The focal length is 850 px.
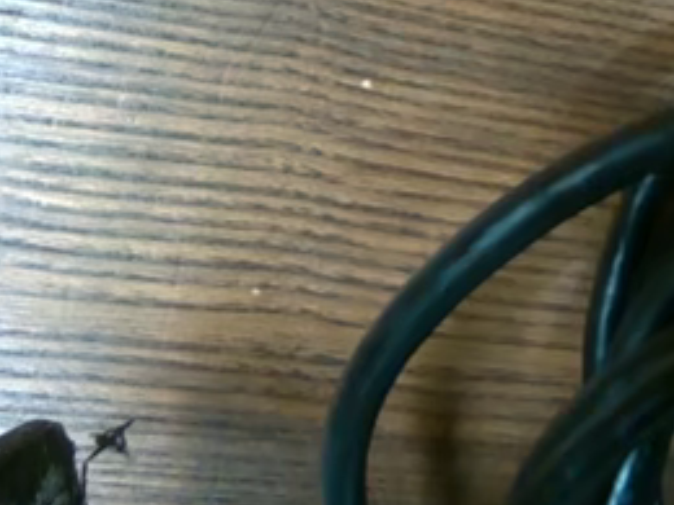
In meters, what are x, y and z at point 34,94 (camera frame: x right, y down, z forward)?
(-0.039, -0.021, 0.117)

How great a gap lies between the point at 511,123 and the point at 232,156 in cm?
3.9

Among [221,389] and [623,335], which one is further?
[221,389]

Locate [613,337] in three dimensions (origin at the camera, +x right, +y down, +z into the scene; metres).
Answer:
(0.036, 0.011, 0.106)

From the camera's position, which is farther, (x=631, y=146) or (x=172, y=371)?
(x=172, y=371)

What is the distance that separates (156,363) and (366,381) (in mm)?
40

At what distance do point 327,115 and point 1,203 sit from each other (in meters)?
0.045

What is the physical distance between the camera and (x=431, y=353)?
12.5cm

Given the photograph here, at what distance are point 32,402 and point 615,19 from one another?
0.098 m

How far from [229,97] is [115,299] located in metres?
0.032

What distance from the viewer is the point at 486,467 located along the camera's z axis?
130mm

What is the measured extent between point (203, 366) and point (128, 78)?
4.1 cm

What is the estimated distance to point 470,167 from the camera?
0.119 meters

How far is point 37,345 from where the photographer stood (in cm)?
12.5

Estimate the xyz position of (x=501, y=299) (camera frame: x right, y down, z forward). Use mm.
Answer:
(25, 7, 123)

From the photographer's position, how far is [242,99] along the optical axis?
11.7cm

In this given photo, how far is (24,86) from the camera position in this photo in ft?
0.384

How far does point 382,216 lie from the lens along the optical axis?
0.397ft

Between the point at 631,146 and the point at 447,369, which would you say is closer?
the point at 631,146

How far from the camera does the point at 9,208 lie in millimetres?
121

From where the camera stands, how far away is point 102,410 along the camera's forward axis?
0.418ft
